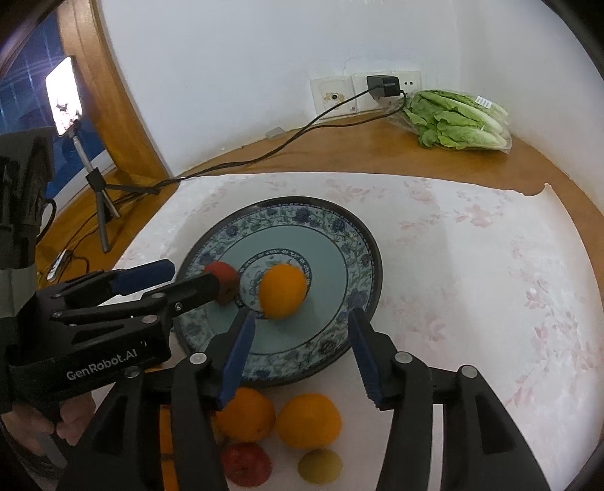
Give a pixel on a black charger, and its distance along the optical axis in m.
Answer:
(383,87), 0.325 m

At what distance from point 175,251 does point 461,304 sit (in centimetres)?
28.8

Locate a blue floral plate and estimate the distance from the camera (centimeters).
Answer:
(287, 212), 22.7 centimeters

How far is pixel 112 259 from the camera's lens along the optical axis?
0.946 feet

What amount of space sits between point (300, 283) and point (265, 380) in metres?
0.066

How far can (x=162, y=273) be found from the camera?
6.52 inches

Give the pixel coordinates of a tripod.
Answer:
(96, 180)

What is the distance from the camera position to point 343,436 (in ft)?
0.350

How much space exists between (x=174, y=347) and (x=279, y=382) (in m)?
0.106

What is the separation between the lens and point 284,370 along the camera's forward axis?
13.0 cm

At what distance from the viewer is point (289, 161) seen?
1.101 feet

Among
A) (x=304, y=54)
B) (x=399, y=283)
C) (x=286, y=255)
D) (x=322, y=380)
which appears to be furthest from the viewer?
(x=304, y=54)

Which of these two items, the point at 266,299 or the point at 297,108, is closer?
the point at 266,299

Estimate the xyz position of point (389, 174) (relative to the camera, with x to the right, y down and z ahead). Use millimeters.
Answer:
(105, -96, 260)

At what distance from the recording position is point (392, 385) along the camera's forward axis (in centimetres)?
6.5

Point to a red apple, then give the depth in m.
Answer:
[227, 280], 0.167 m

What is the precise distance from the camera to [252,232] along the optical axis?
226mm

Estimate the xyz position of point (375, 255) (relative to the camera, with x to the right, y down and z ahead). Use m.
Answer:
(0.053, 0.002, 0.162)

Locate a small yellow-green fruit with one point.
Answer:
(321, 467)

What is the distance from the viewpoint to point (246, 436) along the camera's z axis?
0.096 m

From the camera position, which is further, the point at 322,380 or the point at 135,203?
the point at 135,203

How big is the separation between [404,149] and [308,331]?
0.295 metres
